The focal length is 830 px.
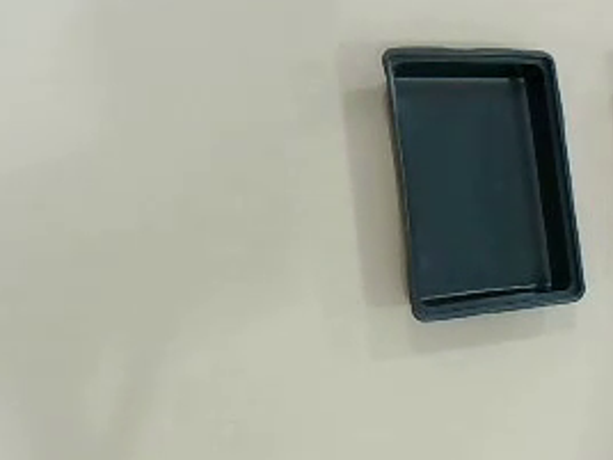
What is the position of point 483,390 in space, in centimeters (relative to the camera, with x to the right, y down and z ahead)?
(12.9, 11.6, 58.5)

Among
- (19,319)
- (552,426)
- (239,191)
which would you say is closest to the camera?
(19,319)

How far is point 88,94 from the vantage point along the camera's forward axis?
1.767 feet

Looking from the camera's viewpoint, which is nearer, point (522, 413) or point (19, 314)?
point (19, 314)

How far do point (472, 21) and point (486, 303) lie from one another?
22.0 centimetres

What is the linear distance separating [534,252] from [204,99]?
0.880ft

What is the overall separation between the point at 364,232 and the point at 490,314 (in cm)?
11.3

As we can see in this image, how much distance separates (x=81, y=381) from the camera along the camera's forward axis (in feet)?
1.694

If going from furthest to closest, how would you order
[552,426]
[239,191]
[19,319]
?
[552,426], [239,191], [19,319]

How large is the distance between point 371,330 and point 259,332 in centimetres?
7.9

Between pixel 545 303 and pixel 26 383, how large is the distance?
0.364 meters

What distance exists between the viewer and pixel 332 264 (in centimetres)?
56.7

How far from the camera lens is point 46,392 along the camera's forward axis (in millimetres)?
510

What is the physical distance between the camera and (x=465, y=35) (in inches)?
24.19

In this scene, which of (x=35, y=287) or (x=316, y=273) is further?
(x=316, y=273)

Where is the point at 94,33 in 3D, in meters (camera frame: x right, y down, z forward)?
(-0.145, -0.136, 0.544)

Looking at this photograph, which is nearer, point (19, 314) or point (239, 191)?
point (19, 314)

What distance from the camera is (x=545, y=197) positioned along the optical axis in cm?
61.1

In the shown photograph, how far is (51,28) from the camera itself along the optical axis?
53.7cm

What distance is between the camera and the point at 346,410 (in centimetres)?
55.8

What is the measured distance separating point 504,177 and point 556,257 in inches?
2.85

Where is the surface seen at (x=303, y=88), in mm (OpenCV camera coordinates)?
(-3, -100, 576)

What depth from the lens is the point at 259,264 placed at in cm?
55.4
